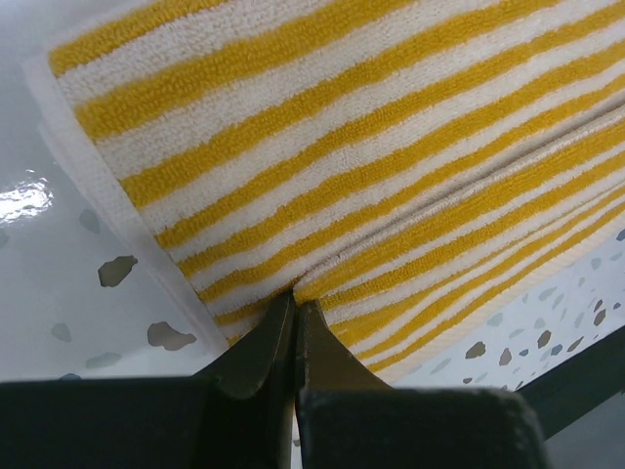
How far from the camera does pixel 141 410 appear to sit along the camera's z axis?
0.031 meters

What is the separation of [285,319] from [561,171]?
0.148m

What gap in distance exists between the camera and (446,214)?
15.8cm

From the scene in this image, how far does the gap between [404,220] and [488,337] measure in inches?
5.86

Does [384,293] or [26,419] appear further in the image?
[384,293]

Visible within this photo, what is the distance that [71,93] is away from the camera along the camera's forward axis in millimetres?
97

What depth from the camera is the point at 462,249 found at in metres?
0.173

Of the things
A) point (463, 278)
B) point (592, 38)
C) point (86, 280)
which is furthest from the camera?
point (463, 278)

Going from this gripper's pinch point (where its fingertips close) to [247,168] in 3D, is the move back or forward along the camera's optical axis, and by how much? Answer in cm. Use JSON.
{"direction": "back", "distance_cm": 2.8}

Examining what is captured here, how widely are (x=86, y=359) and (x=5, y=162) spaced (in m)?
0.074

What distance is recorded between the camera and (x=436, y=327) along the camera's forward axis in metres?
0.203

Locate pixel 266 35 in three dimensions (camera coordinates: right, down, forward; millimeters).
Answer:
(-15, -57, 106)

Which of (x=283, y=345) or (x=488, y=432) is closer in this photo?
(x=488, y=432)

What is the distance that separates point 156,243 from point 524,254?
0.183 m

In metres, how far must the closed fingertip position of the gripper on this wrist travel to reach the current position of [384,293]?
0.039

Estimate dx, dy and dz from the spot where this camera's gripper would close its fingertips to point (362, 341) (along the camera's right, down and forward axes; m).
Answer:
(0.028, 0.023, 0.027)

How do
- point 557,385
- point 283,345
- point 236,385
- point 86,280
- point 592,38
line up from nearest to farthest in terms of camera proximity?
point 236,385, point 283,345, point 86,280, point 592,38, point 557,385

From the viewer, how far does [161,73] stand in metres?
0.101

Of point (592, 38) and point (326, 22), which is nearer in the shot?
point (326, 22)

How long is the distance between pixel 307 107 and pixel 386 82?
0.028 metres

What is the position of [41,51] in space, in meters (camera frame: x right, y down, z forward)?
(-0.069, -0.046, 0.094)

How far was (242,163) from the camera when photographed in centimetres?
11.8

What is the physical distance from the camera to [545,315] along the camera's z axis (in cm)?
27.5

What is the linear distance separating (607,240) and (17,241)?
0.332 metres

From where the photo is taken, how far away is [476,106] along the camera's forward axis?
141mm

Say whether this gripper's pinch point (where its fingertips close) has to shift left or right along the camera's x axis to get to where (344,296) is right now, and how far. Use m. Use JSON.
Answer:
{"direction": "right", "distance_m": 0.018}

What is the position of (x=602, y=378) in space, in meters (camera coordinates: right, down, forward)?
(0.289, 0.144, 0.384)
